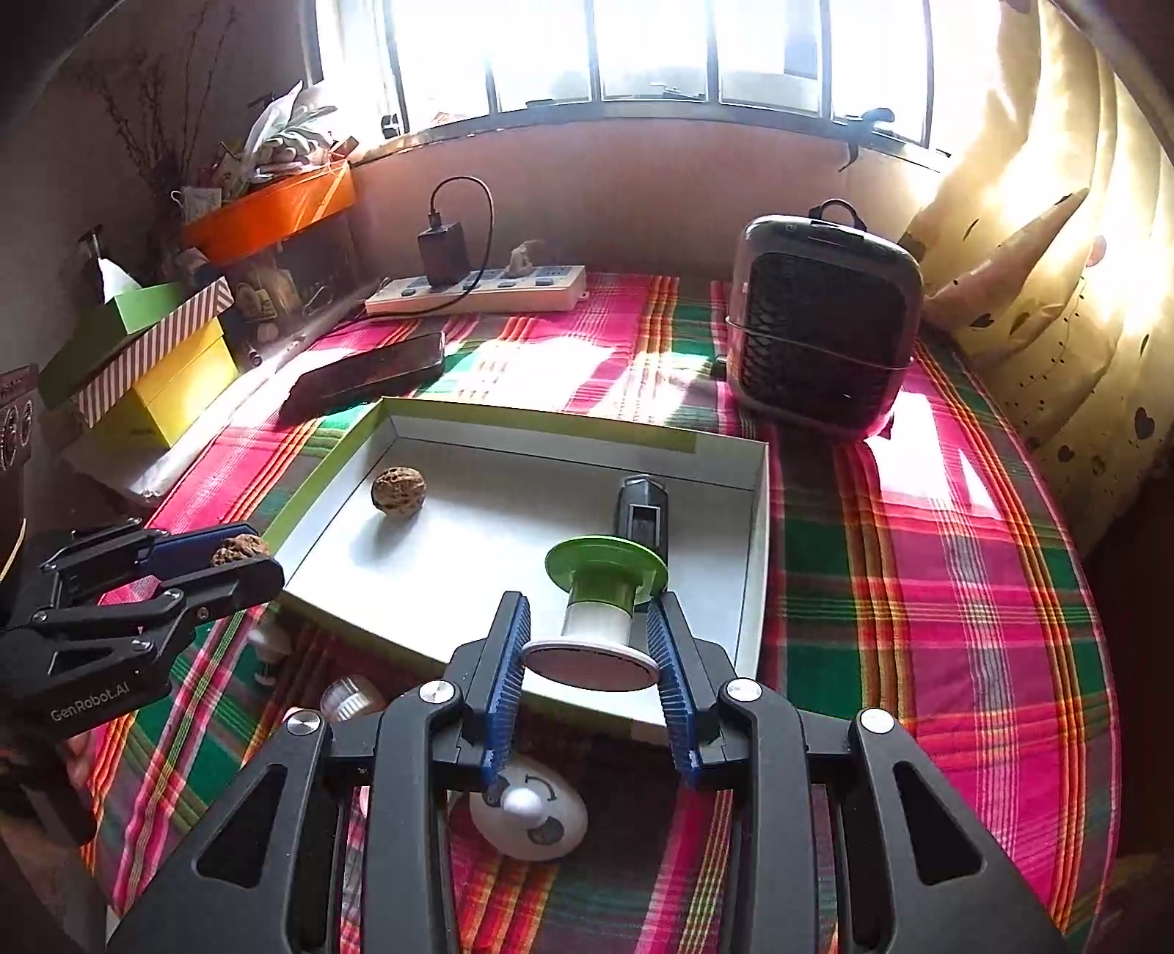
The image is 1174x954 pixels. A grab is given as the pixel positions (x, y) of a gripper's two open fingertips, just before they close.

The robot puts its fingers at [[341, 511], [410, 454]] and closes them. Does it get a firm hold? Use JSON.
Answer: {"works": false, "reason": "misses"}

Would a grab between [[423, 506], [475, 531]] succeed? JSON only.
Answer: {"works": false, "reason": "finger_hits_object"}

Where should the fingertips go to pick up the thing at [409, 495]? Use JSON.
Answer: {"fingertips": [[361, 533], [436, 471]]}

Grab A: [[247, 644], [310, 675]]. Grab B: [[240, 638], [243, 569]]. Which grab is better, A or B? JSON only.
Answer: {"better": "A", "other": "misses"}

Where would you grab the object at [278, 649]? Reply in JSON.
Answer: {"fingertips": [[252, 624], [310, 688]]}

